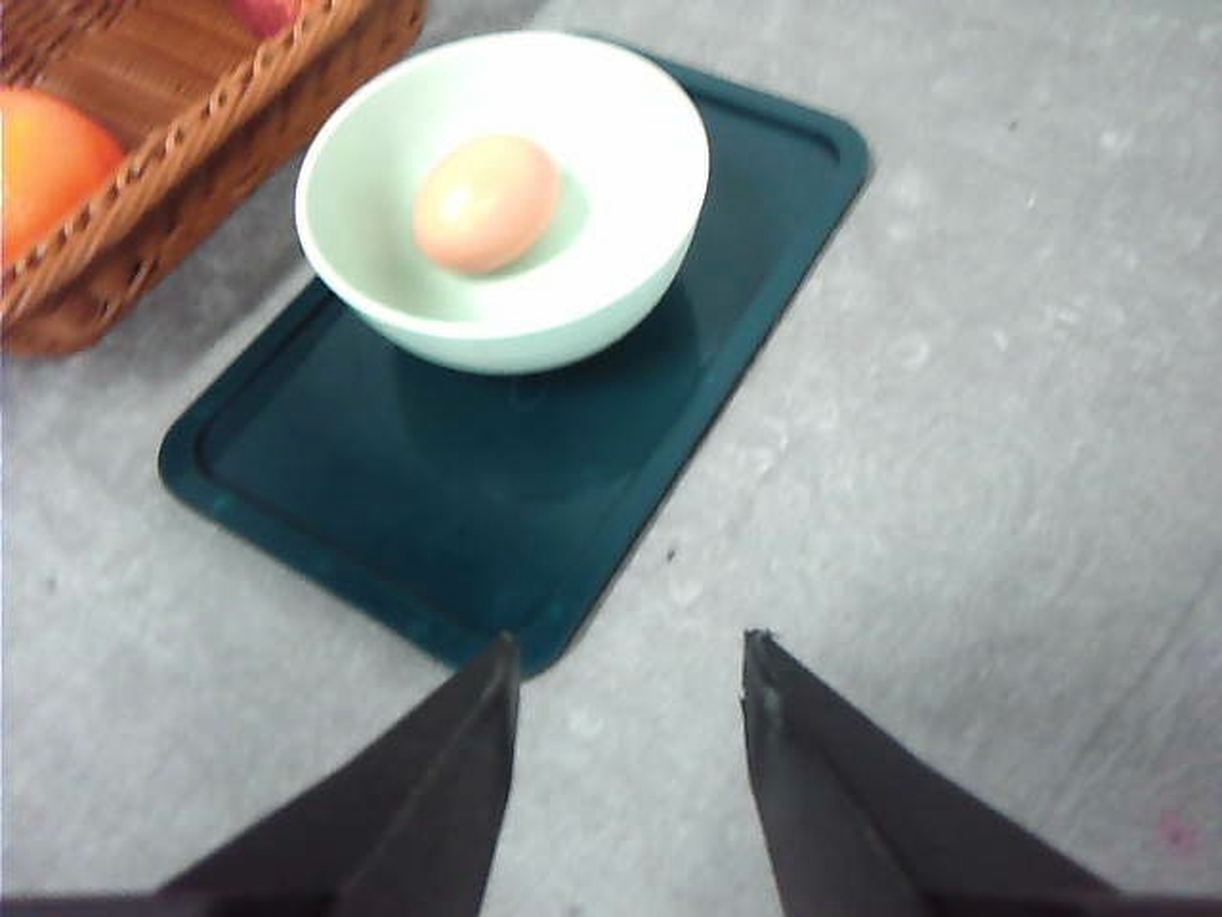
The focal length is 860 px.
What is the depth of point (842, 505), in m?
0.286
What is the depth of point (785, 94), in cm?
37.9
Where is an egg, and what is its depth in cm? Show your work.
Location: (485, 201)
Edge pixels: (431, 257), (541, 148)
Size in the image = √((541 − 431)² + (257 − 148)²) = 155 px
True size ≈ 5.6 cm
Distance = focal length × true size ÷ size in the image = 860 × 5.6 ÷ 155 = 31.1 cm
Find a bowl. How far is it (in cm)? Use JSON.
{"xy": [621, 132], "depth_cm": 31.4}
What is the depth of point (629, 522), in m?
0.281
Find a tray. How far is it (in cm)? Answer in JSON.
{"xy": [472, 507], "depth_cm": 29.0}
